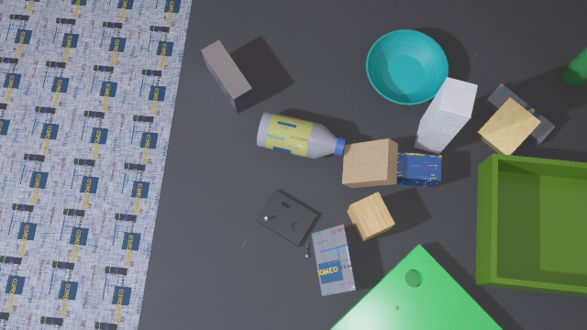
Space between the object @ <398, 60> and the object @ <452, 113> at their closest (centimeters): 2 centimetres
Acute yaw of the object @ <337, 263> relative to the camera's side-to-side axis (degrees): 81 degrees
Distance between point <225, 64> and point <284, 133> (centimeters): 15 centimetres
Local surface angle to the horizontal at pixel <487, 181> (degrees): 90 degrees
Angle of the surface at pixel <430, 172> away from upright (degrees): 90 degrees
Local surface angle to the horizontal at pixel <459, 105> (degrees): 0 degrees
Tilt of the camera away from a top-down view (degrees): 15 degrees
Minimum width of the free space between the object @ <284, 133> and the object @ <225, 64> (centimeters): 3 centimetres
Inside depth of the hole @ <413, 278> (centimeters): 2 centimetres
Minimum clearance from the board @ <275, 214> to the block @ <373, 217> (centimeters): 5 centimetres
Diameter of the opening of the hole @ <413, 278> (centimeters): 3 centimetres
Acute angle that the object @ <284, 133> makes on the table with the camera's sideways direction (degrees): 14 degrees
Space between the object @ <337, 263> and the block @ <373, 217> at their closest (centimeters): 2 centimetres
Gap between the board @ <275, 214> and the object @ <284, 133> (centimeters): 6 centimetres
